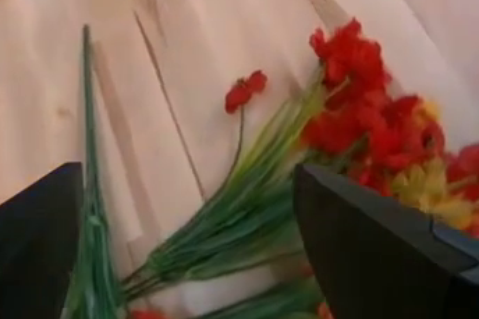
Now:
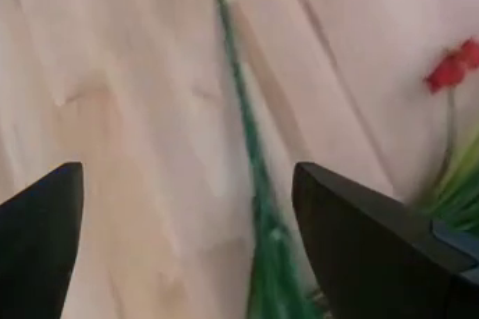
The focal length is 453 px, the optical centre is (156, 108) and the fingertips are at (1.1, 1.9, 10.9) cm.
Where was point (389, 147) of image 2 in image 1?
[197, 153]
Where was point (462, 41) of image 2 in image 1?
[251, 73]
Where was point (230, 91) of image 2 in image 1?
[82, 110]
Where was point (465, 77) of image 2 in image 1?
[251, 99]
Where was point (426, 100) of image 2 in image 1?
[226, 118]
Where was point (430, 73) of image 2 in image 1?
[226, 97]
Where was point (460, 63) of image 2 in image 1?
[248, 89]
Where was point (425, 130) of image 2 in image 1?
[225, 141]
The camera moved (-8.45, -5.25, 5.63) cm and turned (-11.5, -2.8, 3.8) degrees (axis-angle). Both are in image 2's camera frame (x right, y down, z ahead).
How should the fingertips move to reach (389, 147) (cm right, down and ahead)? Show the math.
Same point in image 1: (197, 153)
Lens distortion: small
With the camera's turn undone = (197, 153) rotated by (11.5, 2.8, -3.8) degrees = (219, 58)
Disparity in x = 219 − 389 = -170 px
Pixels from centre = 219 − 156 = 63 px
Depth = (focal length × move right − pixels from centre × move ahead) ÷ disparity = (453 × (-8.45) − 63 × 5.63) ÷ (-170) = (-3827.85 − 354.69) ÷ (-170) = -4182.54 ÷ (-170) = 24.6 cm
Right of the camera = (x − centre x) × depth ÷ focal length = (389 − 156) × 24.6 ÷ 453 = 12.7 cm
Down from the camera = (y − centre y) × depth ÷ focal length = (147 − 108) × 24.6 ÷ 453 = 2.1 cm
From the fingertips = (right, down, depth) − fingertips = (12.7, 2.1, 24.6) − (1.1, 1.9, 10.9) = (11.6, 0.2, 13.7) cm
Between the fingers? no
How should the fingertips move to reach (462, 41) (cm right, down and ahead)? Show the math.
Same point in image 1: (251, 73)
Lens distortion: small
With the camera's turn undone = (251, 73) rotated by (11.5, 2.8, -3.8) degrees = (273, -30)
Disparity in x = 273 − 462 = -189 px
Pixels from centre = 273 − 156 = 117 px
Depth = (focal length × move right − pixels from centre × move ahead) ÷ disparity = (453 × (-8.45) − 117 × 5.63) ÷ (-189) = (-3827.85 − 658.71) ÷ (-189) = -4486.56 ÷ (-189) = 23.7 cm
Right of the camera ≈ 16.2 cm
Down from the camera ≈ -3.6 cm
From the fingertips = (right, down, depth) − fingertips = (16.2, -3.6, 23.7) − (1.1, 1.9, 10.9) = (15.1, -5.5, 12.8) cm
Between the fingers? no
